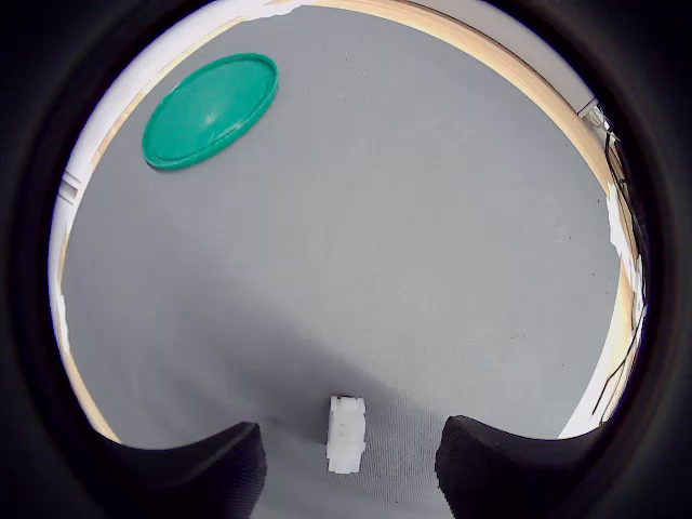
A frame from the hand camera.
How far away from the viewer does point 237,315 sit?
10.5 centimeters
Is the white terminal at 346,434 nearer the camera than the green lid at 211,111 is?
Yes
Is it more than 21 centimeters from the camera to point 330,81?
No
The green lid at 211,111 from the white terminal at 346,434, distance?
15.1 centimeters
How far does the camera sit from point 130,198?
11.0 centimeters
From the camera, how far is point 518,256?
11.2 centimeters
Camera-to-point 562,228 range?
11.6 centimeters
